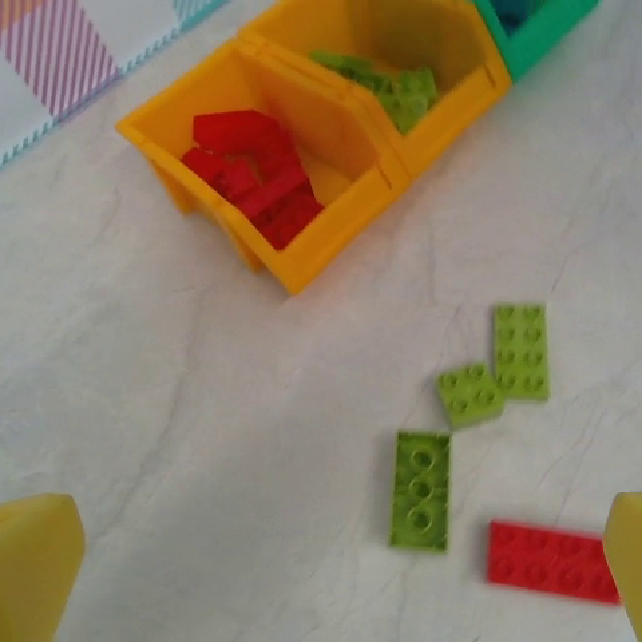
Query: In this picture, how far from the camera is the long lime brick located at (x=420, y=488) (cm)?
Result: About 28.7 centimeters
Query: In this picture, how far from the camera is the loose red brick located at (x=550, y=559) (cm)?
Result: About 26.3 centimeters
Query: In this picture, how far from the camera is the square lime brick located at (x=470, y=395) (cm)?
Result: About 30.8 centimeters
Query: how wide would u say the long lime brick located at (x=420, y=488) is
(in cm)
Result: About 3.0 centimeters
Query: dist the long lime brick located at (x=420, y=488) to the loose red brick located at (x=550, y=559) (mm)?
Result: About 72 millimeters
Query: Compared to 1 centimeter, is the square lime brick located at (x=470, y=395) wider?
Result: Yes
